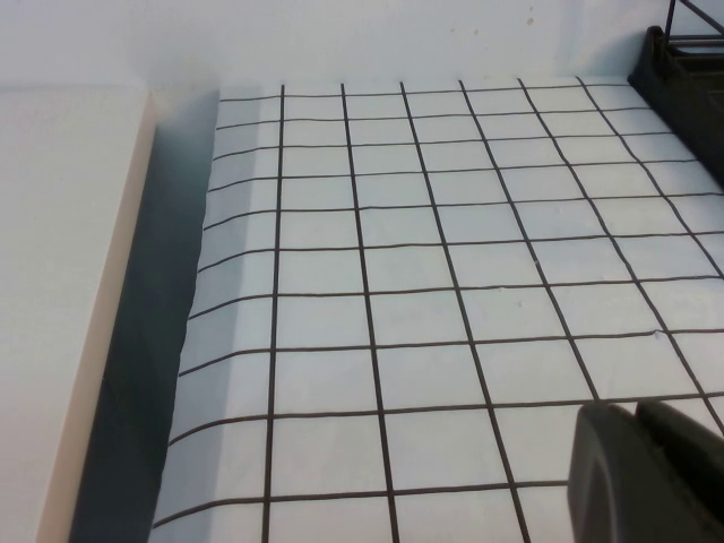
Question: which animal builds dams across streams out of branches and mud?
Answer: Beavers build dams out of branches and mud.

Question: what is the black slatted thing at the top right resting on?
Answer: the white surface with the grid

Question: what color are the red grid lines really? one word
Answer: Black

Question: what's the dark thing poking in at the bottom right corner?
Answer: It looks like part of the gripper holding the camera.

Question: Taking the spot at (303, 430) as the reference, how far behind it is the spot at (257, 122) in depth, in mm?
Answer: 235

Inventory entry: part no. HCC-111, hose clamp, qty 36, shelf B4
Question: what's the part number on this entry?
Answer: The part number is HCC-111.

